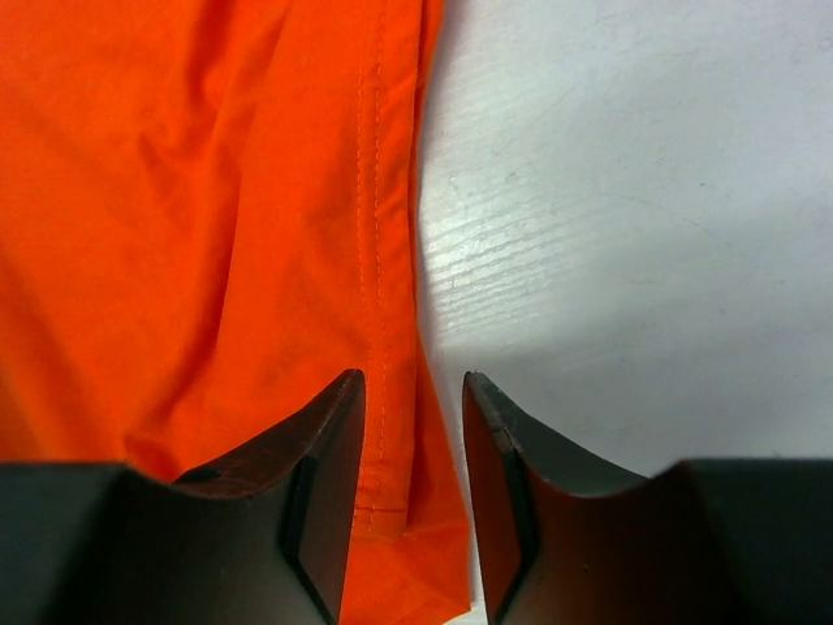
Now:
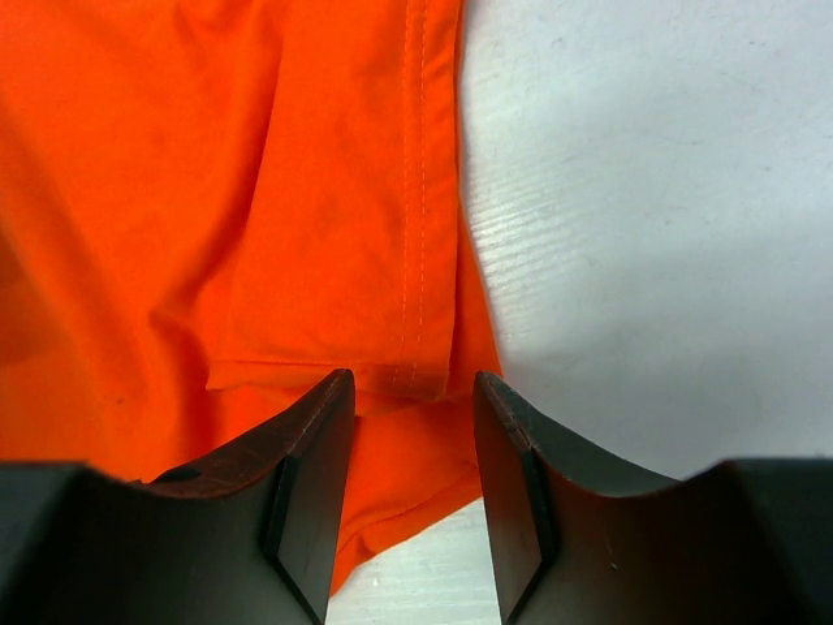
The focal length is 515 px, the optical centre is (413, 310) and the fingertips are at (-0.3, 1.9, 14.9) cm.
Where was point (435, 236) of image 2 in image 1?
[395, 373]
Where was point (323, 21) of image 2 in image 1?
[278, 160]
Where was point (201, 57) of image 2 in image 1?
[166, 184]
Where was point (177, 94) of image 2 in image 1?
[145, 217]
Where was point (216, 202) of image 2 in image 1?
[184, 329]
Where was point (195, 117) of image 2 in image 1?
[163, 241]
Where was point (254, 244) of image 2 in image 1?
[222, 371]
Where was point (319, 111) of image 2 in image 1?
[279, 245]
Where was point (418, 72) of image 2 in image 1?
[372, 212]
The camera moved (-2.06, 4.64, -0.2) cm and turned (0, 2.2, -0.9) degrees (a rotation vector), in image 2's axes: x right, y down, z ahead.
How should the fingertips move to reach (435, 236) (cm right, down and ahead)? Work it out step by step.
Match in image 1: (395, 373)
Lens distortion: small
Corrected for the turn = (395, 373) rotated by (0, -2.2, 0.9) degrees = (374, 373)
Disparity in y = 373 − 236 = 137 px
Pixels from centre = 373 − 310 = 63 px
Depth = (focal length × move down − pixels from centre × move ahead) / disparity = (515 × 4.64 − 63 × (-0.2)) / 137 = (2389.6 − (-12.6)) / 137 = 2402.2 / 137 = 17.5 cm
Right of the camera = (x − centre x) × depth / focal length = (435 − 413) × 17.5 / 515 = 0.7 cm
Down from the camera = (y − centre y) × depth / focal length = (236 − 310) × 17.5 / 515 = -2.5 cm
From the fingertips = (right, down, depth) − fingertips = (0.7, -2.5, 17.5) − (-0.3, 1.9, 14.9) = (1.0, -4.4, 2.6) cm
Would the fingertips close on that exact spot? no
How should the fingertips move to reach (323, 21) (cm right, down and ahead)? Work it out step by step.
Match in image 1: (278, 160)
Lens distortion: small
Corrected for the turn = (278, 160) rotated by (0, -2.2, 0.9) degrees = (259, 156)
Disparity in y = 156 − 21 = 135 px
Pixels from centre = 156 − 310 = -154 px
Depth = (focal length × move down − pixels from centre × move ahead) / disparity = (515 × 4.64 − (-154) × (-0.2)) / 135 = (2389.6 − 30.8) / 135 = 2358.8 / 135 = 17.5 cm
Right of the camera ≈ -3.1 cm
Down from the camera ≈ -10.0 cm
From the fingertips = (right, down, depth) − fingertips = (-3.1, -10.0, 17.5) − (-0.3, 1.9, 14.9) = (-2.8, -11.9, 2.6) cm
Would the fingertips close on that exact spot? no
